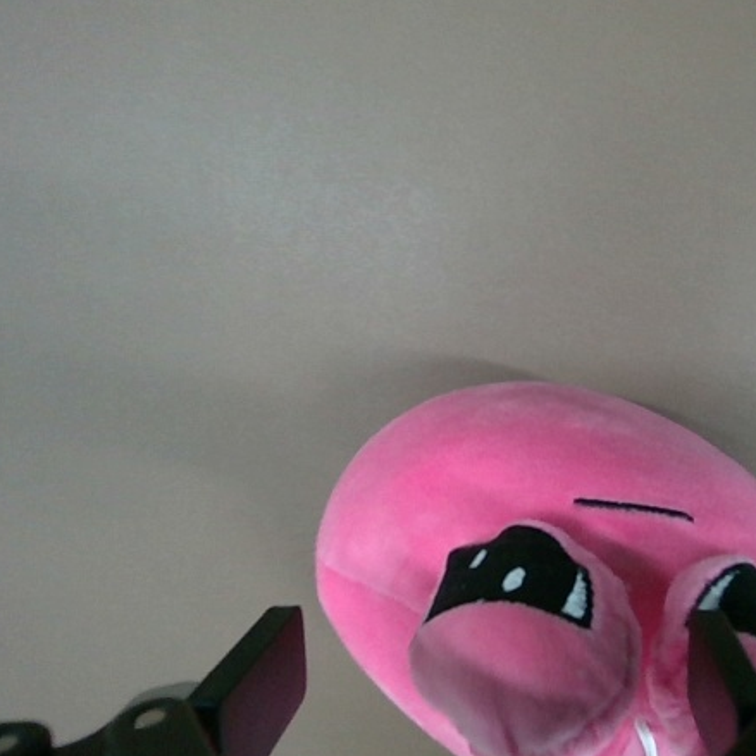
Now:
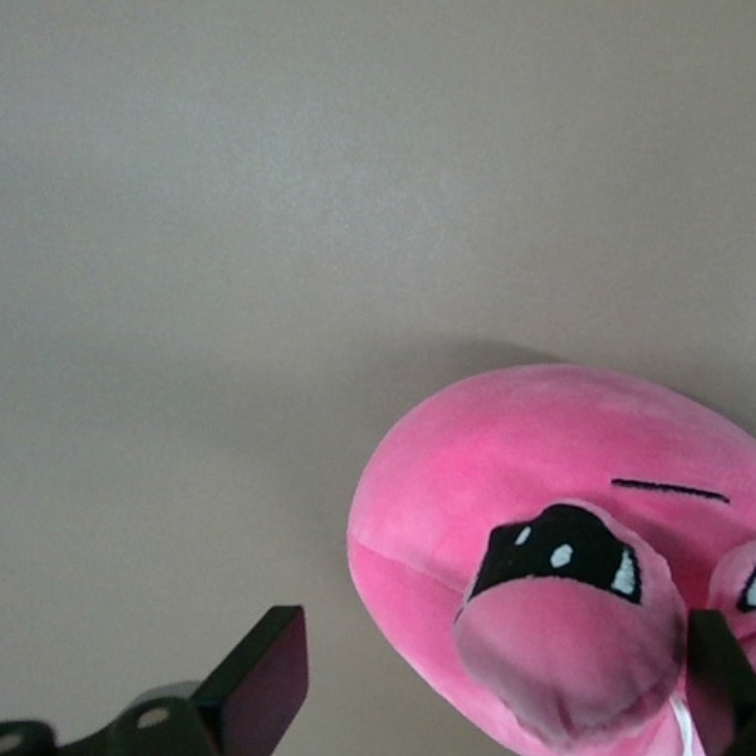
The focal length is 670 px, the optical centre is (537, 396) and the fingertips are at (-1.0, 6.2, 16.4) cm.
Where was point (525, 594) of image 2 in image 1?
[474, 619]
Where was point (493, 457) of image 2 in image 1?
[456, 477]
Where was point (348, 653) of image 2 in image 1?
[321, 674]
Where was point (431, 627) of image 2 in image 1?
[396, 650]
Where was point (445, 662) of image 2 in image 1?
[410, 684]
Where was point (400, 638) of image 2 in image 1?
[367, 660]
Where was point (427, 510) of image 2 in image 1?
[391, 532]
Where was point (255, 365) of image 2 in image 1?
[227, 385]
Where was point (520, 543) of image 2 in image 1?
[475, 566]
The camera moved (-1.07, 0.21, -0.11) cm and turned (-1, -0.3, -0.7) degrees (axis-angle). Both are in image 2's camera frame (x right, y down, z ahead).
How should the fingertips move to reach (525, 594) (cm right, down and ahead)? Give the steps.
Same point in image 1: (474, 619)
Lens distortion: small
With the camera's turn undone = (474, 619) rotated by (1, 0.3, 0.7) degrees = (475, 605)
Disparity in x = 475 - 525 = -50 px
Pixels from centre = 475 - 537 = -62 px
Depth = (focal length * move right - pixels from centre * move ahead) / disparity = (670 * (-1.07) - (-62) * (-0.11)) / (-50) = (-716.9 - 6.82) / (-50) = -723.72 / (-50) = 14.5 cm
Right of the camera = (x - centre x) * depth / focal length = (525 - 537) * 14.5 / 670 = -0.3 cm
Down from the camera = (y - centre y) * depth / focal length = (594 - 396) * 14.5 / 670 = 4.3 cm
Offset = (right, down, depth) - fingertips = (-0.3, 4.3, 14.5) - (-1.0, 6.2, 16.4) = (0.7, -1.9, -1.9) cm
Between the fingers? no
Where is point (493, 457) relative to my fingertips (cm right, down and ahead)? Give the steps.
Same point in image 1: (456, 477)
Lens distortion: small
With the camera's turn undone = (456, 477) rotated by (1, 0.3, 0.7) degrees = (459, 464)
Disparity in x = 459 - 493 = -34 px
Pixels from centre = 459 - 537 = -78 px
Depth = (focal length * move right - pixels from centre * move ahead) / disparity = (670 * (-1.07) - (-78) * (-0.11)) / (-34) = (-716.9 - 8.58) / (-34) = -725.48 / (-34) = 21.3 cm
Right of the camera = (x - centre x) * depth / focal length = (493 - 537) * 21.3 / 670 = -1.4 cm
Down from the camera = (y - centre y) * depth / focal length = (457 - 396) * 21.3 / 670 = 1.9 cm
Offset = (right, down, depth) - fingertips = (-1.4, 1.9, 21.3) - (-1.0, 6.2, 16.4) = (-0.4, -4.3, 4.9) cm
Between the fingers? no
